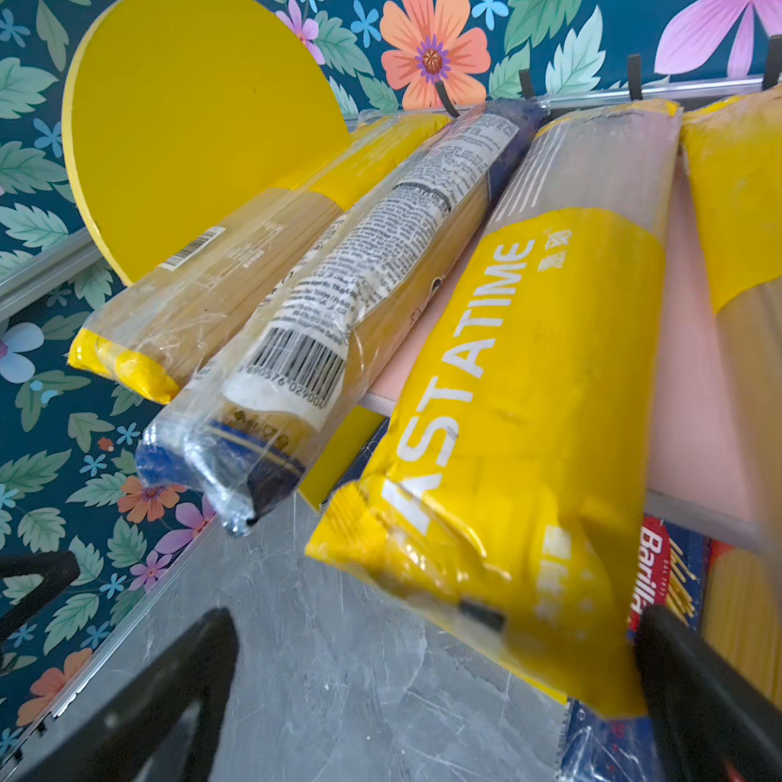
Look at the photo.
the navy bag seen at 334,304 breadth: 5.2 cm
